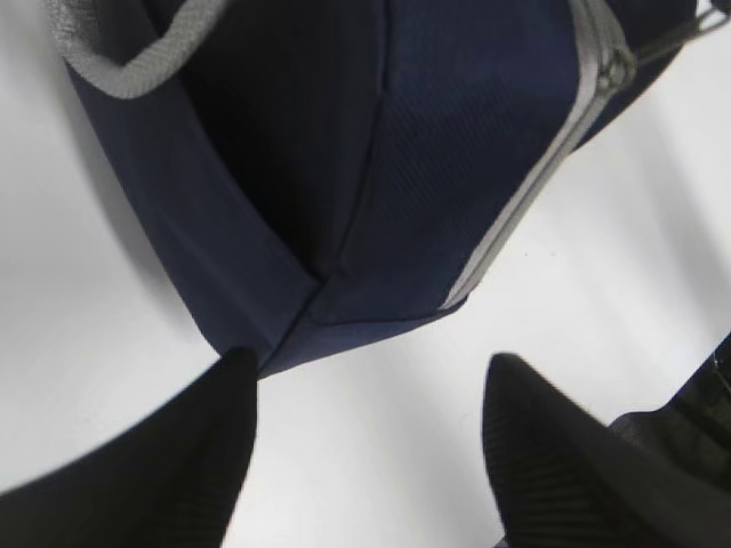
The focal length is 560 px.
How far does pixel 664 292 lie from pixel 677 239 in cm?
5.6

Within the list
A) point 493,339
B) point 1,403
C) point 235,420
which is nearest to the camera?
point 235,420

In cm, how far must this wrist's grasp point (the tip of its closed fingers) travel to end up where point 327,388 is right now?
23.6

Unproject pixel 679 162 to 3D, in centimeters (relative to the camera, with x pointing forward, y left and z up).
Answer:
(53.1, -29.3, 8.7)

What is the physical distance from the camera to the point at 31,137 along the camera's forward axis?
301 mm

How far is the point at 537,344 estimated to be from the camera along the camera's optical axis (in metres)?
0.424

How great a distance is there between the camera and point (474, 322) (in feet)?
1.331

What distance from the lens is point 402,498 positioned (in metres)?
0.358

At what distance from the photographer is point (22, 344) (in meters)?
0.284

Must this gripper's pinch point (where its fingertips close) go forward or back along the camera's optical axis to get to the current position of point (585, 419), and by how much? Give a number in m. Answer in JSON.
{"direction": "back", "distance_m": 0.030}

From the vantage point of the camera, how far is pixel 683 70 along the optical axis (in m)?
0.563

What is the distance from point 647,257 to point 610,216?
5.0 cm

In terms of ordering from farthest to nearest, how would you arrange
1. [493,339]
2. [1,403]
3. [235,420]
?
[493,339] → [1,403] → [235,420]

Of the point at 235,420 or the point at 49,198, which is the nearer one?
the point at 235,420

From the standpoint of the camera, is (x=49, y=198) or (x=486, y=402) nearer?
(x=486, y=402)

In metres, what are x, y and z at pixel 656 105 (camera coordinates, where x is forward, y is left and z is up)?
(0.533, -0.273, 0.141)

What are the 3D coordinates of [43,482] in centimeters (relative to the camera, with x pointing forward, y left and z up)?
(6.7, 3.8, -2.7)

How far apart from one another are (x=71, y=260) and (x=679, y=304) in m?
0.472

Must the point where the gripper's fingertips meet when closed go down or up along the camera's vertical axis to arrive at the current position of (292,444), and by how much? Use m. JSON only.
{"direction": "down", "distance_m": 0.080}

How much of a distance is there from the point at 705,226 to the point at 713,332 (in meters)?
0.099

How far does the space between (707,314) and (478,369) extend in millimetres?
252

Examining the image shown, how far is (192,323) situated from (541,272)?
0.870 ft

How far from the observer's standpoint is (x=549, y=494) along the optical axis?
0.279ft

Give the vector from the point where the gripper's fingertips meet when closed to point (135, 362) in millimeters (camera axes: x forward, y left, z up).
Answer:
(184, 127, -26)

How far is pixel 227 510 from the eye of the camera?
101mm

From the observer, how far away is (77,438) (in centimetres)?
28.7

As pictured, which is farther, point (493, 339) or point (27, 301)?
point (493, 339)
